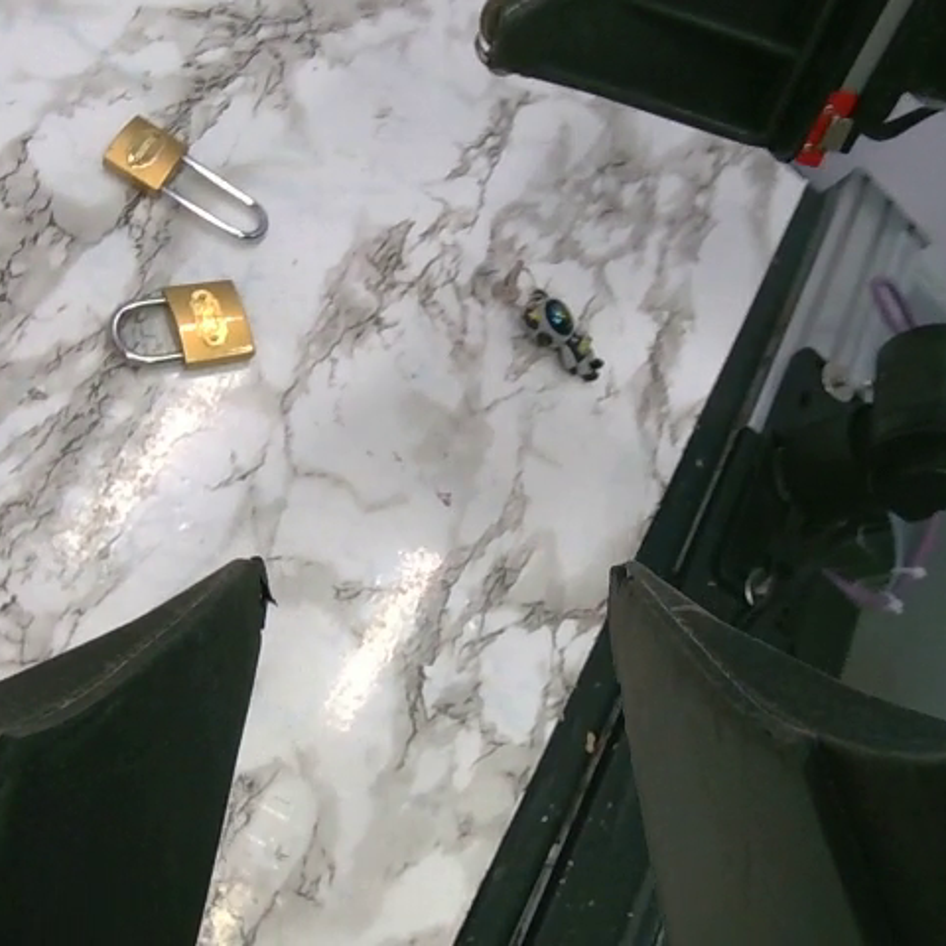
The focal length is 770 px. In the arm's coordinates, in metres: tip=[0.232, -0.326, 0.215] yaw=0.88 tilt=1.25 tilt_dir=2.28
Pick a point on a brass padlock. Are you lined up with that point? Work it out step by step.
Brass padlock: at (144, 156)
Spot straight below the gripper: (241, 671)
Error right in the picture ≈ -0.066 m
Error up in the picture ≈ 0.220 m
Picture right, in the arm's axes = (cos(yaw), sin(yaw)) = (cos(0.88), sin(0.88)) = (0.637, 0.771)
Picture up, in the arm's axes = (-sin(yaw), cos(yaw)) = (-0.771, 0.637)
Move = error right × picture right + error up × picture up = -0.066 × (0.637, 0.771) + 0.220 × (-0.771, 0.637) = (-0.212, 0.089) m
Goal = tip + move = (0.232, -0.326) + (-0.212, 0.089) = (0.020, -0.237) m
Distance to move = √((-0.212)² + 0.089²) = 0.230 m
Lined up (within 0.02 m)? 0.230 ≥ 0.02, so no
